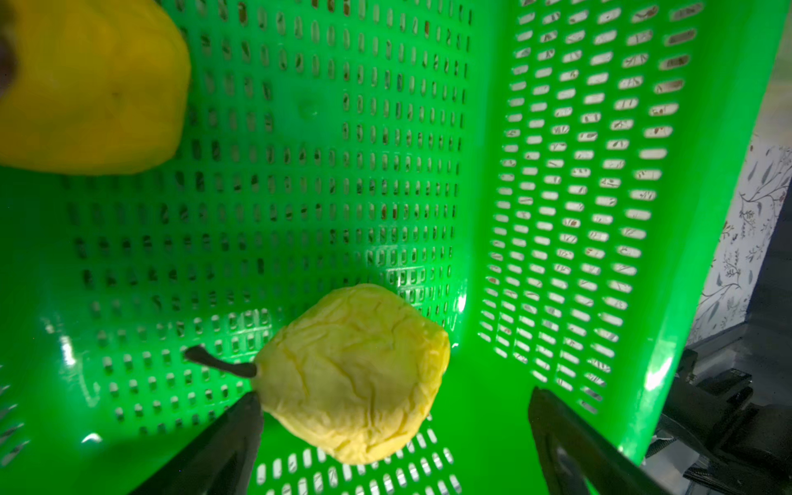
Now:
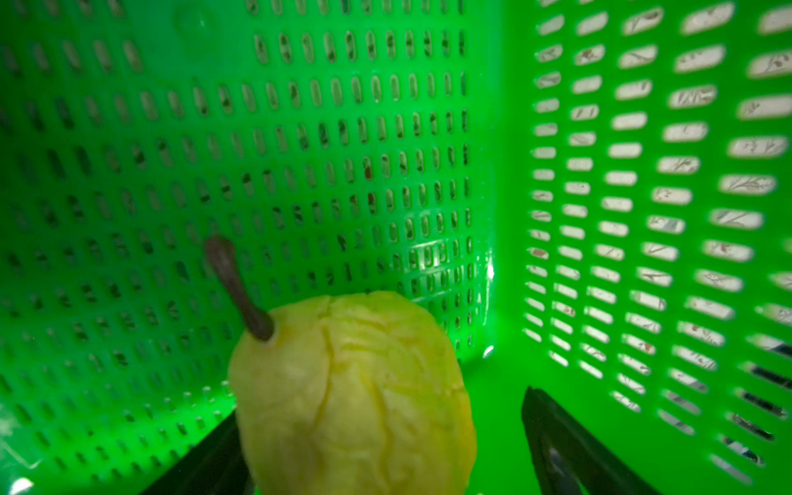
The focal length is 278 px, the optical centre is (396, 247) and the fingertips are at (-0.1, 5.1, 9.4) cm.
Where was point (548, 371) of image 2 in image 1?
[493, 362]
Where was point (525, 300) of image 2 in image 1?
[482, 312]
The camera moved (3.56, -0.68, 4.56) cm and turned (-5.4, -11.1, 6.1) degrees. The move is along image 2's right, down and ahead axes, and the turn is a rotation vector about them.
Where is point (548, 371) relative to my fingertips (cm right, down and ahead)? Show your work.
Same point in image 1: (493, 362)
Lens distortion: small
Without the rotation = (493, 362) rotated by (5.4, 11.1, -6.1) degrees = (565, 327)
Parallax in y = 327 − 371 = -44 px
Pixels from centre = 327 − 247 = 80 px
Depth = (focal length × move down − pixels from centre × move ahead) ÷ parallax = (278 × (-0.68) − 80 × 4.56) ÷ (-44) = (-189.04 − 364.8) ÷ (-44) = -553.84 ÷ (-44) = 12.6 cm
Right of the camera ≈ 6.9 cm
Down from the camera ≈ 5.2 cm
From the fingertips = (right, down, depth) − fingertips = (6.9, 5.2, 12.6) − (-0.1, 5.1, 9.4) = (7.0, 0.1, 3.2) cm
Is that point where the fingertips would close? no
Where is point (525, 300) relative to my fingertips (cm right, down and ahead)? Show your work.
Same point in image 1: (482, 312)
Lens distortion: small
Without the rotation = (482, 312) rotated by (5.4, 11.1, -6.1) degrees = (549, 276)
Parallax in x = 549 − 525 = 24 px
Pixels from centre = 549 − 396 = 153 px
Depth = (focal length × move right − pixels from centre × move ahead) ÷ parallax = (278 × 3.56 − 153 × 4.56) ÷ 24 = (989.68 − 697.68) ÷ 24 = 292 ÷ 24 = 12.2 cm
Right of the camera = (x − centre x) × depth ÷ focal length = (525 − 396) × 12.2 ÷ 278 = 5.7 cm
Down from the camera = (y − centre y) × depth ÷ focal length = (300 − 247) × 12.2 ÷ 278 = 2.3 cm
From the fingertips = (right, down, depth) − fingertips = (5.7, 2.3, 12.2) − (-0.1, 5.1, 9.4) = (5.8, -2.8, 2.8) cm
Is that point where the fingertips would close? no
